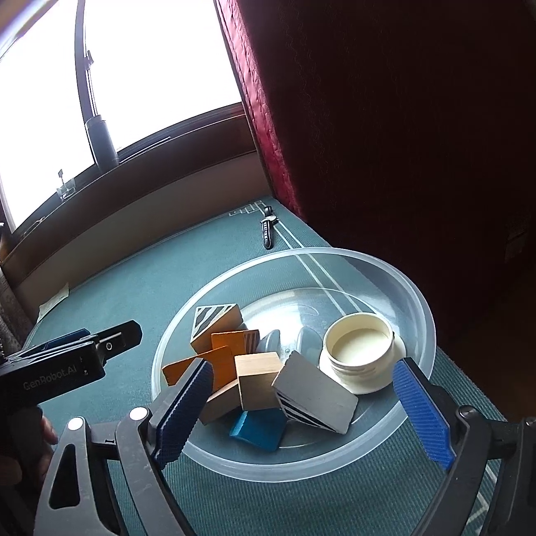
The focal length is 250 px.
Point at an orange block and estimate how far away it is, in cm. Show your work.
Location: (242, 343)
Edge pixels: (211, 345), (259, 341)
Size in pixels = √((259 − 211)² + (345 − 341)²) = 48 px
True size ≈ 4.0 cm
Distance from the camera = focal length × true size / size in pixels = 250 × 4.0 / 48 = 20.8 cm
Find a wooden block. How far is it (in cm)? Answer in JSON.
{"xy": [256, 369], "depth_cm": 14.8}
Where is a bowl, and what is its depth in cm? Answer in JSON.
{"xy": [290, 291], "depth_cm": 27.8}
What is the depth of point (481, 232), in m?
0.64
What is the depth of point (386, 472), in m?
0.12
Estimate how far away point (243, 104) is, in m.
0.46
